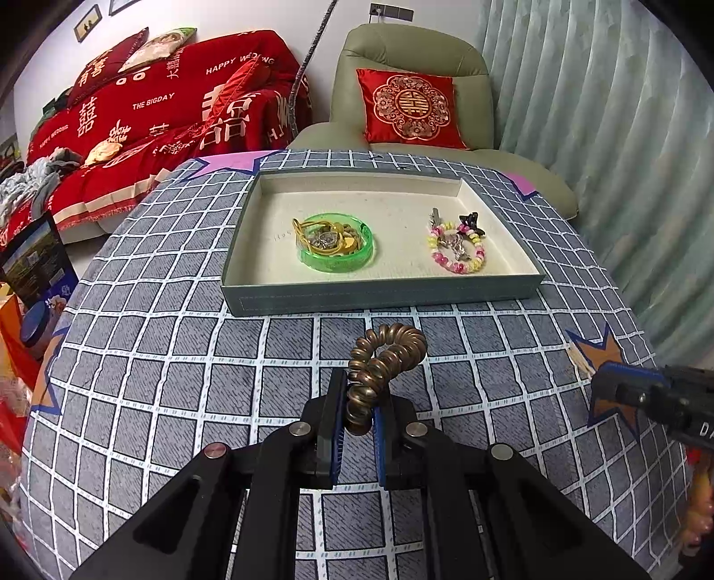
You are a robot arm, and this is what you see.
Q1. Which one is more distant from the lens: the red cushion @ (413, 107) or the spot at pixel (276, 286)?
A1. red cushion @ (413, 107)

Q2. Judge whether the black clip @ (471, 222) lies more than 0.7 m away from the camera. Return a boolean.
A2. False

Q3. Depth of the spot at pixel (317, 357) from the viewer in m? No need to be exact. Leave out the unit.
A3. 0.19

Q4. What distance is the grey tray @ (379, 295) from the camera at in m? No need to be exact. Leave out the unit.
A4. 0.21

Q5. Find the depth of the spot at pixel (149, 234). Give it in m. No need to be exact. Leave out the unit.
A5. 0.27

Q6. Could you estimate how far the spot at pixel (479, 409) is from the camera in m? No need to be exact. Leave out the unit.
A6. 0.17

Q7. As seen in the photo, which lies farther from the camera: the spot at pixel (225, 437) or the spot at pixel (368, 104)?
A7. spot at pixel (368, 104)

